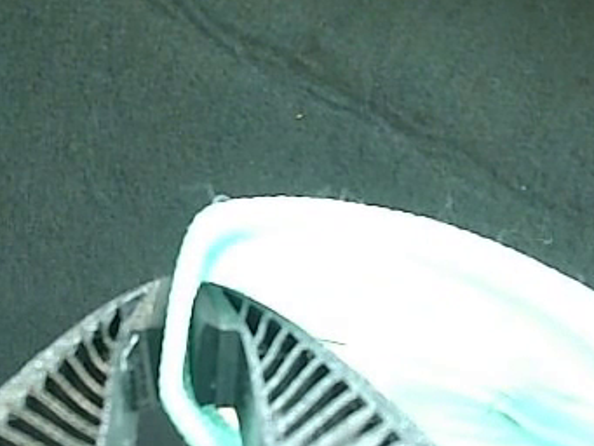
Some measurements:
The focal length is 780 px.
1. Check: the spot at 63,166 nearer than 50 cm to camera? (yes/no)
yes
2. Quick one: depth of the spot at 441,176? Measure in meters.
about 0.228 m
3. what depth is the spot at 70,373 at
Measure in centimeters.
about 11.5 cm
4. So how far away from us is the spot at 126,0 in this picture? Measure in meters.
about 0.237 m
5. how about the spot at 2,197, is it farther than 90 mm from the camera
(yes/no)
yes
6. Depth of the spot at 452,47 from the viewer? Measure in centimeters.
about 23.9 cm
